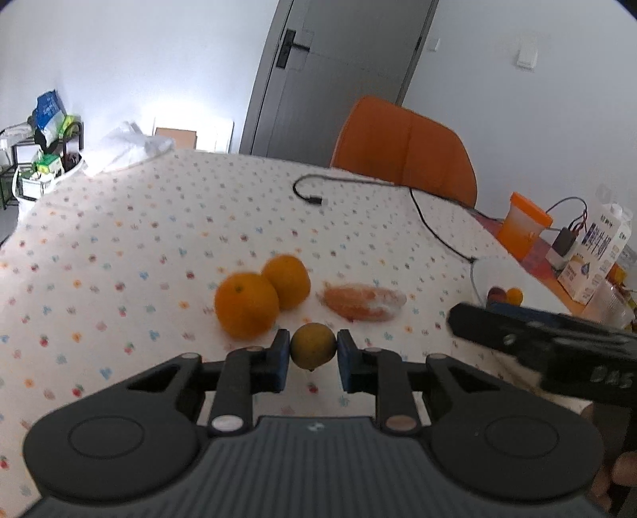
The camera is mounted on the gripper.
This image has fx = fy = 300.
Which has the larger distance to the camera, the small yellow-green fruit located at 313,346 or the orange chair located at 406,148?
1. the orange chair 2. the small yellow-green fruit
1
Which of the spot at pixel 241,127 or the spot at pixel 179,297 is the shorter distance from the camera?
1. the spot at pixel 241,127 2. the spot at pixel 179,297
2
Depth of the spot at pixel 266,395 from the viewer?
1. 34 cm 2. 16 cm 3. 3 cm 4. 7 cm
2
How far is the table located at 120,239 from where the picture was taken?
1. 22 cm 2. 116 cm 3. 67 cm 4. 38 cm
1
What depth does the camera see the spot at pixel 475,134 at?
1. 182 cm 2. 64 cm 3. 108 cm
3
